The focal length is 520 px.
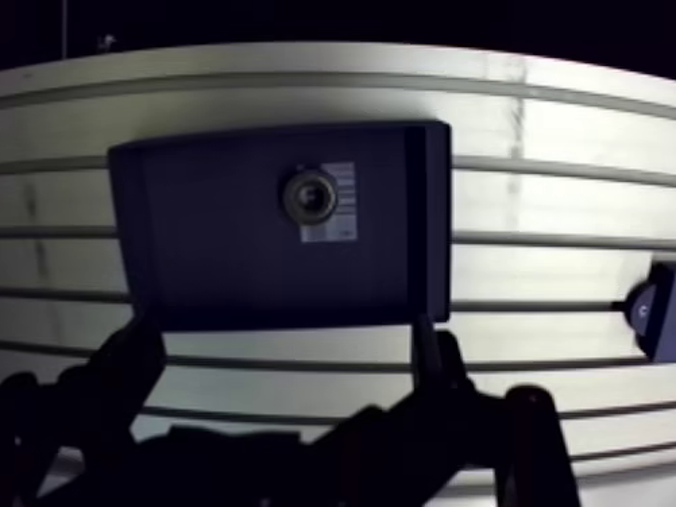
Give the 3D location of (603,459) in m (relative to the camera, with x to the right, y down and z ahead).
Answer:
(0.240, 0.188, 0.400)

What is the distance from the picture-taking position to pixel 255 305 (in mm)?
350

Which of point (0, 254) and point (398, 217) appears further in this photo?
point (0, 254)

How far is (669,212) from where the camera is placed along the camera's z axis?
0.33 metres

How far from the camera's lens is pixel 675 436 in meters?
0.39

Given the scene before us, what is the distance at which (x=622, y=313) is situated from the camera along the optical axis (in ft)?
1.15

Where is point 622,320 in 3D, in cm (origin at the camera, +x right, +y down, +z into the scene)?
(21.9, 5.1, 35.4)

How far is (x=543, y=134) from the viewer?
0.31 m

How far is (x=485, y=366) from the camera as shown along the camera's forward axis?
0.37 metres

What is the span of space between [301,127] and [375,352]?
0.17 m

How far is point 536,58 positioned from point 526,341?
0.662 feet

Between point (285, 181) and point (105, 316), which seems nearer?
point (285, 181)

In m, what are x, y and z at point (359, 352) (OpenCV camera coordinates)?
(0.015, 0.071, 0.365)

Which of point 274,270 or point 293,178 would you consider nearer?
point 293,178

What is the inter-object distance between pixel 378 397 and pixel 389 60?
0.784 feet

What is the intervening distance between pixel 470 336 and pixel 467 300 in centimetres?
2.9

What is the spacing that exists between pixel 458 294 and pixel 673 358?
186 millimetres

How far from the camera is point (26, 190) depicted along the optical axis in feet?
1.10

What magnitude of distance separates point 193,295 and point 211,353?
0.05 m

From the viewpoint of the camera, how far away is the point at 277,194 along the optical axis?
32.6 cm

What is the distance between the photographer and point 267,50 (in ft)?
0.99
